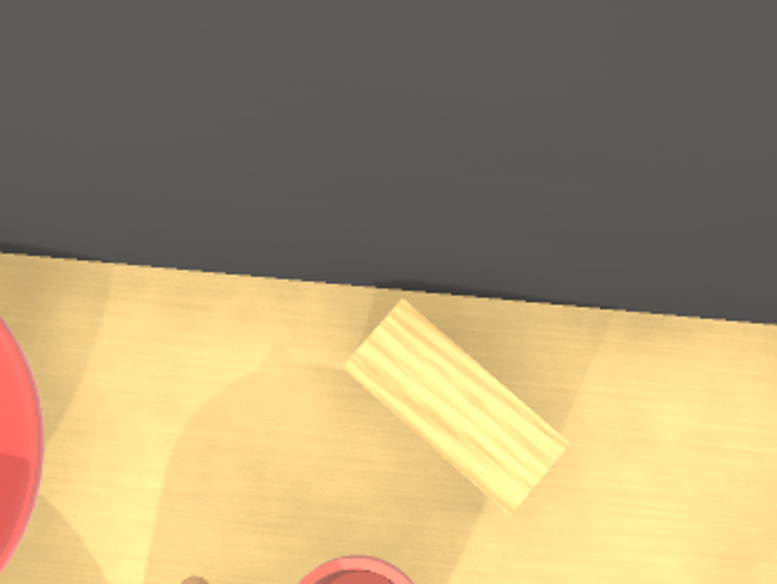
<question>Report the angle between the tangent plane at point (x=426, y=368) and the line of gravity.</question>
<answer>90 degrees</answer>
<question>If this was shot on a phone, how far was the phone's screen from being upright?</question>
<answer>84 degrees</answer>
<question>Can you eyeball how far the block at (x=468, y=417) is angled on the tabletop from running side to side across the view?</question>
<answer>41 degrees</answer>
